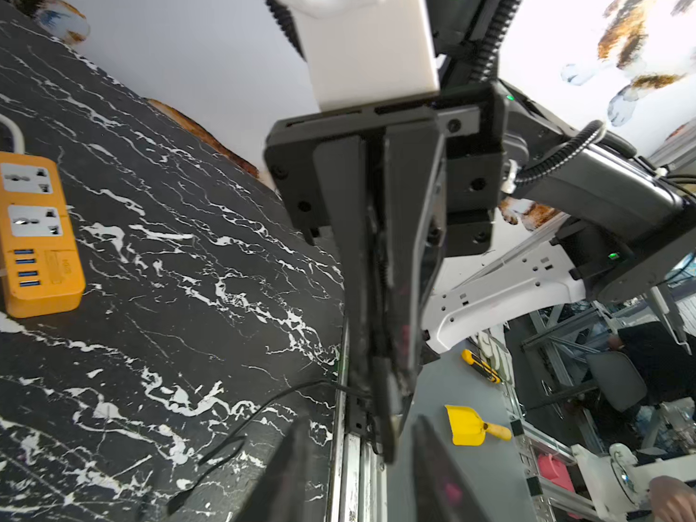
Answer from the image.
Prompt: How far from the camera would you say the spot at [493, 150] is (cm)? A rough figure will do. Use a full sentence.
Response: The camera is separated from the spot at [493, 150] by 12 cm.

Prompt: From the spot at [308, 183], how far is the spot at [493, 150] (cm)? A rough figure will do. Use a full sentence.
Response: The 3D distance between the spot at [308, 183] and the spot at [493, 150] comes to 8 cm.

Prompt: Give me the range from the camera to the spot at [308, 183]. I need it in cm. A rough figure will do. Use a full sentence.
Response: The distance between the lens and the spot at [308, 183] is 13 cm.

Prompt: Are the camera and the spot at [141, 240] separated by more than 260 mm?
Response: yes

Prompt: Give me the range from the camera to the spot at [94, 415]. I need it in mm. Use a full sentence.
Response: From where the picture was taken, the spot at [94, 415] is about 296 mm away.

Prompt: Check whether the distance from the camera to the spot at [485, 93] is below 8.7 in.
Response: yes

